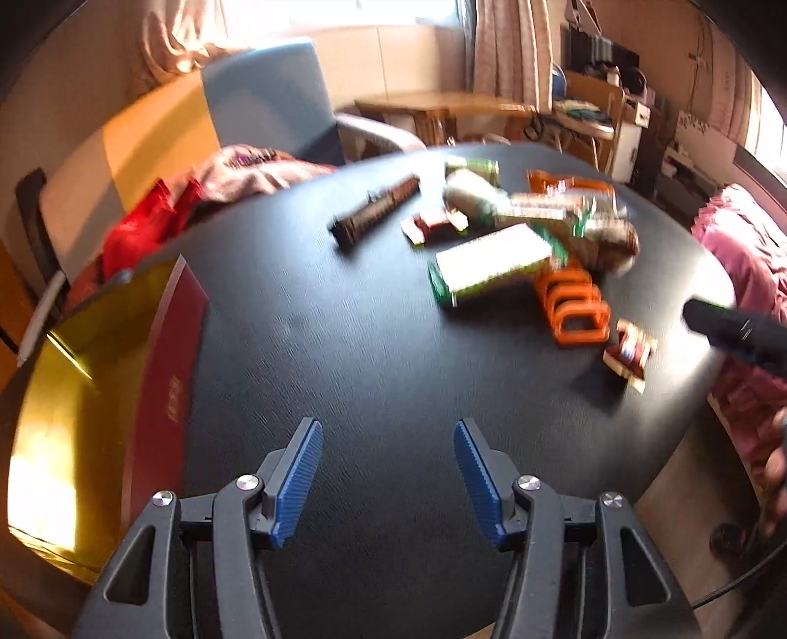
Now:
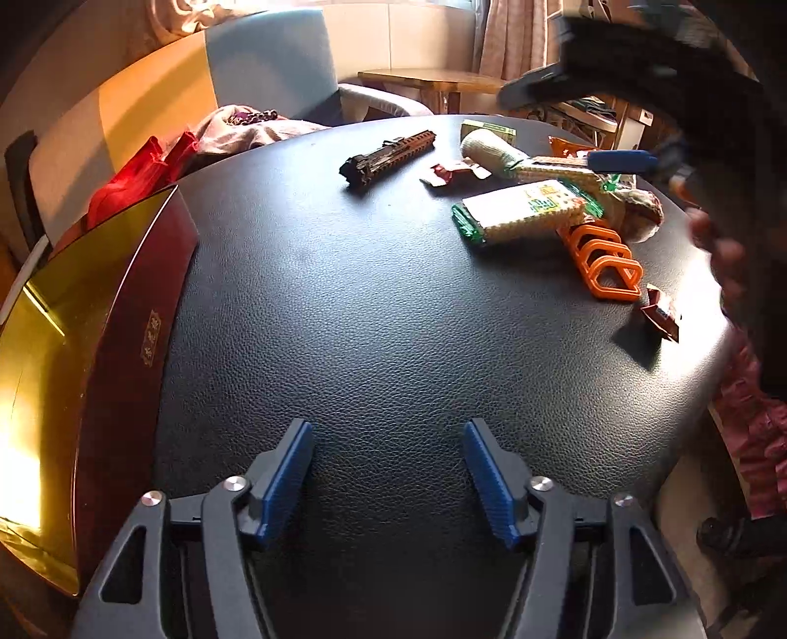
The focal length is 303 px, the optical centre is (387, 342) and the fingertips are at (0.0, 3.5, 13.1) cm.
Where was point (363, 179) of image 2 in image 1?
[349, 236]
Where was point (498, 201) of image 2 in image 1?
[470, 257]
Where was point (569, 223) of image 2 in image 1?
[539, 271]
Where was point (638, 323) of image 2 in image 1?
[600, 368]
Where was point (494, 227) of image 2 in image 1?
[460, 290]
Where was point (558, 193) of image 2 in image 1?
[525, 244]
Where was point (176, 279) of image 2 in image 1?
[191, 343]
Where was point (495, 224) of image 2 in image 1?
[461, 288]
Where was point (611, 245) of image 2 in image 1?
[577, 290]
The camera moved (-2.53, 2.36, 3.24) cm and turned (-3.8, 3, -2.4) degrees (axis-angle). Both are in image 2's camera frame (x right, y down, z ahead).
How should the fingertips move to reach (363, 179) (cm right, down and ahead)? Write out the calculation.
Same point in image 1: (349, 236)
Lens distortion: too large to triangulate
Depth ≈ 25.1 cm
Right of the camera ≈ -2.2 cm
Down from the camera ≈ -15.2 cm
From the fingertips = (right, down, depth) − fingertips = (-2.2, -15.2, 25.1) − (0.0, 3.5, 13.1) = (-2.2, -18.7, 12.0) cm
Would closing now pinch that exact spot? no
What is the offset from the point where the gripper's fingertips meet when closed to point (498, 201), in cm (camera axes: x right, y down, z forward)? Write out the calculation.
Same point in image 1: (470, 257)
Lens distortion: too large to triangulate
Depth ≈ 19.3 cm
Right of the camera ≈ 8.1 cm
Down from the camera ≈ -10.3 cm
From the fingertips = (right, down, depth) − fingertips = (8.1, -10.3, 19.3) − (0.0, 3.5, 13.1) = (8.1, -13.8, 6.2) cm
Would closing now pinch that exact spot? no
